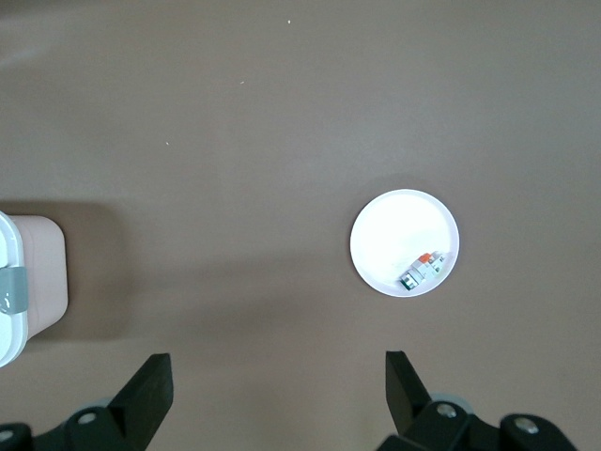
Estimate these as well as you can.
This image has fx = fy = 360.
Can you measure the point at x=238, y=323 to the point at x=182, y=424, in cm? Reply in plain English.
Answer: ~22.3 cm
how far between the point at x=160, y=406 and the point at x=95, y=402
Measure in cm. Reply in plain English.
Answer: My estimate is 68.3 cm.
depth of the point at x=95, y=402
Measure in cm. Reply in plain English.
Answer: Somewhere near 67.4 cm.
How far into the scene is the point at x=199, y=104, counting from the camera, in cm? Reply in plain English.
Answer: That's 62.9 cm.
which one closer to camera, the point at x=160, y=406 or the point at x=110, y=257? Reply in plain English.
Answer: Looks like the point at x=160, y=406.
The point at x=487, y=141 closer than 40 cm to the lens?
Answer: no
